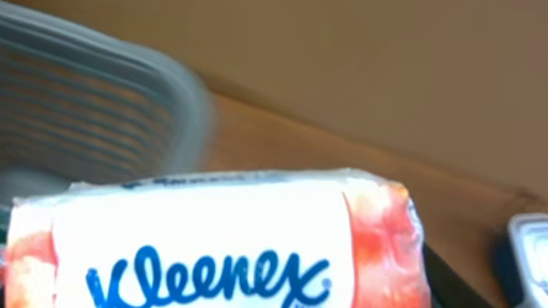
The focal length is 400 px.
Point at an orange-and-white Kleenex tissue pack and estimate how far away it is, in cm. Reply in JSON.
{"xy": [236, 247], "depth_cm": 6.1}
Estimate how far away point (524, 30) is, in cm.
47.2
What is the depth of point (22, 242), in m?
0.060
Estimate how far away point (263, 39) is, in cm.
58.5
